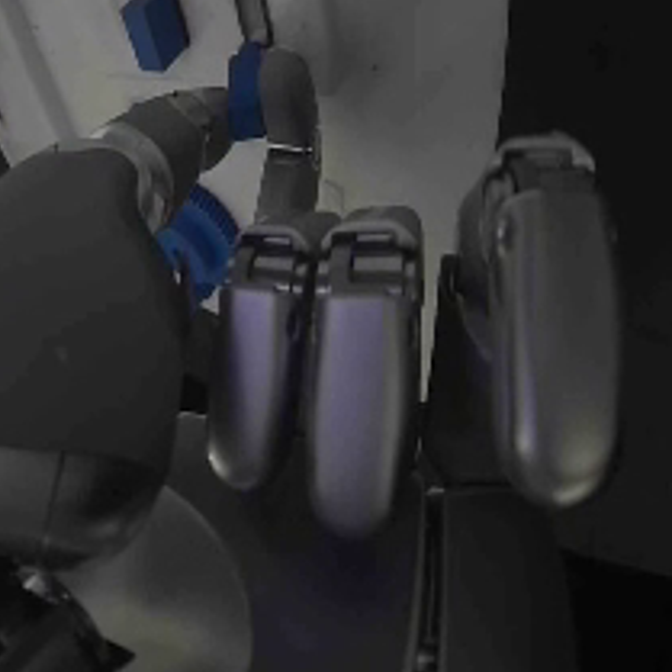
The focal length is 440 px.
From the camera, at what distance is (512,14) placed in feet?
0.352

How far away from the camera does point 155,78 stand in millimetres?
162

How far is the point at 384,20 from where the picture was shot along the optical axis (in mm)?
116

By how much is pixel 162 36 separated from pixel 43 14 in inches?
4.16

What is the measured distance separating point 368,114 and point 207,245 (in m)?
0.108

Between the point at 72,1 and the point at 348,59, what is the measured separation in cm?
12.2

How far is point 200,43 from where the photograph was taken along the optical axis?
0.438ft

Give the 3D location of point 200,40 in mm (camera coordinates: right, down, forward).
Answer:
(-45, -83, 133)

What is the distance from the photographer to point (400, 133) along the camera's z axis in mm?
144

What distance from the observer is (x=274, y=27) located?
0.120 m

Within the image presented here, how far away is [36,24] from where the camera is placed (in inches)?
6.39

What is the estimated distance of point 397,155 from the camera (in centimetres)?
15.1

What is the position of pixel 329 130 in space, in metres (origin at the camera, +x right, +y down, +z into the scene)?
(-0.001, -0.059, 0.153)

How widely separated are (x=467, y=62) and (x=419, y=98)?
0.063ft

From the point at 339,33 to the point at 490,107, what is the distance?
0.167ft

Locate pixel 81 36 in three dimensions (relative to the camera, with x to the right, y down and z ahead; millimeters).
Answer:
(-110, -104, 148)

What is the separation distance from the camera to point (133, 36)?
0.391ft

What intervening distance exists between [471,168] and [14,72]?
241 millimetres
